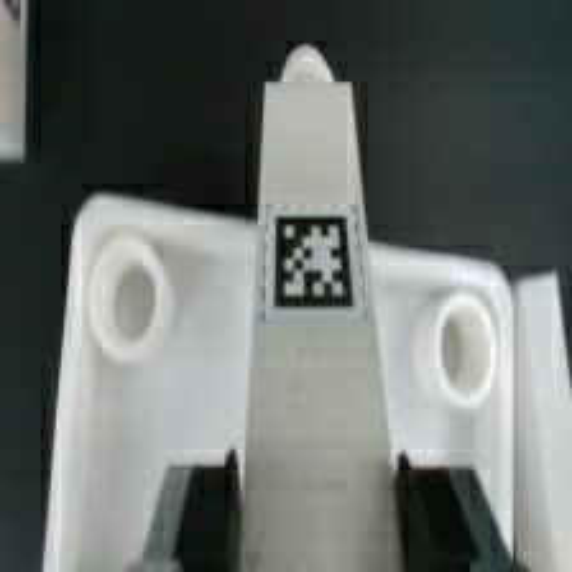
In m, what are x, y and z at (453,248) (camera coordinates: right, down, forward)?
(0.094, -0.011, 0.234)

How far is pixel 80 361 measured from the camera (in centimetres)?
19.9

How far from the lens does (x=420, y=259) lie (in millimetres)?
226

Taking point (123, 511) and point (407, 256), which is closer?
point (123, 511)

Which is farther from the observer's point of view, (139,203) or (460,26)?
(460,26)

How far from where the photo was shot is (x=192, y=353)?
21.2 centimetres

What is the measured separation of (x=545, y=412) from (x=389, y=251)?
90 millimetres

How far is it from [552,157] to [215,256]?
0.679ft

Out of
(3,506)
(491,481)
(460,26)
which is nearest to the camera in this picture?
(3,506)

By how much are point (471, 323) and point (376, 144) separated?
0.250ft

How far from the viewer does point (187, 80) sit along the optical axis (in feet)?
0.74

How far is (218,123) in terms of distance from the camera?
0.23m

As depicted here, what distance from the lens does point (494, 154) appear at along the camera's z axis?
244mm

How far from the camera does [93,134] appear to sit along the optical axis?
21.6 cm

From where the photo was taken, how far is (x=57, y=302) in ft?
0.68

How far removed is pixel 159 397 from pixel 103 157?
7.8 cm

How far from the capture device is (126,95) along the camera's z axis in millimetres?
220

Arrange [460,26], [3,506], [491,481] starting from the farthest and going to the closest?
[460,26], [491,481], [3,506]

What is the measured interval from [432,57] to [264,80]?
102 mm

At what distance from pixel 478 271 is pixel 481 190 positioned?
3.8cm

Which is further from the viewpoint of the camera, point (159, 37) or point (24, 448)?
point (159, 37)

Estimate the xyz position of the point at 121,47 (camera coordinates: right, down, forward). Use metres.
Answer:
(-0.092, -0.072, 0.222)

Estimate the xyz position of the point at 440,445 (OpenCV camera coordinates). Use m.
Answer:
(0.083, 0.051, 0.224)
